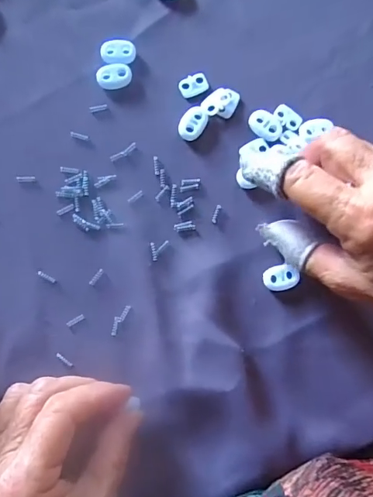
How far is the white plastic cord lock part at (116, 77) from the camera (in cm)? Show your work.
Endpoints: (95, 77), (132, 77)
Actual span ~ 2.4 cm
Span in the image = 132 - 95 = 37 px
Focal length ~ 440 px
Depth = focal length * actual span / span in the image = 440 * 2.4 / 37 = 28.5 cm
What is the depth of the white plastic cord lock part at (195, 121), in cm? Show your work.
Endpoints: (203, 109), (182, 138)
Actual span ~ 2.3 cm
Span in the image = sqrt((203 - 182)**2 + (138 - 109)**2) = 36 px
Depth = focal length * actual span / span in the image = 440 * 2.3 / 36 = 28.1 cm
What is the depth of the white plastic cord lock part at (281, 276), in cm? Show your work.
Endpoints: (262, 278), (300, 278)
Actual span ~ 2.4 cm
Span in the image = 300 - 262 = 38 px
Depth = focal length * actual span / span in the image = 440 * 2.4 / 38 = 27.8 cm
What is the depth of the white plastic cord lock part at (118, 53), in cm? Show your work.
Endpoints: (100, 52), (136, 52)
Actual span ~ 2.4 cm
Span in the image = 136 - 100 = 36 px
Depth = focal length * actual span / span in the image = 440 * 2.4 / 36 = 29.3 cm
